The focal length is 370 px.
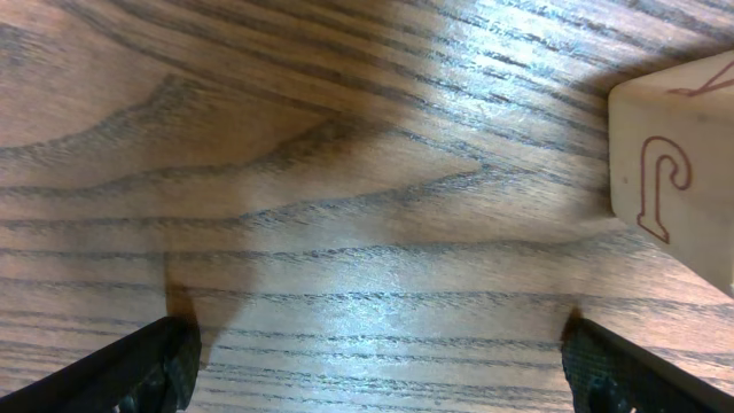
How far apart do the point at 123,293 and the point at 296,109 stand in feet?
0.210

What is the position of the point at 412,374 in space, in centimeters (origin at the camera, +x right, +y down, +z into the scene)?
(1.2, 4.6, 10.1)

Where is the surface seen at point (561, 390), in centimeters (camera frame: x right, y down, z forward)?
(5.4, 5.1, 10.4)

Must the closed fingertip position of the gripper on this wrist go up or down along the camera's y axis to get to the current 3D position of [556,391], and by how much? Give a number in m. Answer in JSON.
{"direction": "down", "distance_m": 0.018}

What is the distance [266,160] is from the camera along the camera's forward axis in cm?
7.7

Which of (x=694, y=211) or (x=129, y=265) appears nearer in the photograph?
(x=694, y=211)

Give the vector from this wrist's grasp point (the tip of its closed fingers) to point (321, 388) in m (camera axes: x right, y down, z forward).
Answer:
(-0.012, 0.017, 0.009)

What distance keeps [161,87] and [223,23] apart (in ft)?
0.058

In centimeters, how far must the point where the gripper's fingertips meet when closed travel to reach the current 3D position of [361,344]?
0.3

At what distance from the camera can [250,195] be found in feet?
0.264

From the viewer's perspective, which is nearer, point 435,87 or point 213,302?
point 435,87

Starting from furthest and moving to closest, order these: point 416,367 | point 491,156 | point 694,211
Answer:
point 416,367, point 491,156, point 694,211

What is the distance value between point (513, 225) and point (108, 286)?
9.7 centimetres

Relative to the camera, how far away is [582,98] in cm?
7.2

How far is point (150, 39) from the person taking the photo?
0.068m

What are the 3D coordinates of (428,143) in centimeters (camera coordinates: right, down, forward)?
(1.2, -1.3, 7.6)

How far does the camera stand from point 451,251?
86mm

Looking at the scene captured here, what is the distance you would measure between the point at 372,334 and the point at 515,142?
0.190ft

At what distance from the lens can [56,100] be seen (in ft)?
0.238

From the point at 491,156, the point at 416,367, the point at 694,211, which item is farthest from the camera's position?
the point at 416,367

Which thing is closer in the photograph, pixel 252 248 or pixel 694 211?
pixel 694 211

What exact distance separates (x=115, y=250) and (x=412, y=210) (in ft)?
0.228

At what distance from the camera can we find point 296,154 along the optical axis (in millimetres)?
77

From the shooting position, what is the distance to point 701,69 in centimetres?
6.2

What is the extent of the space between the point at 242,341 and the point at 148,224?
0.038m

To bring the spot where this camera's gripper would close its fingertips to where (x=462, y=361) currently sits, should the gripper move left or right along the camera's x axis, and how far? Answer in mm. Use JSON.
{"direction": "right", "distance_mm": 26}

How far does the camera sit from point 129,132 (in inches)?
2.95
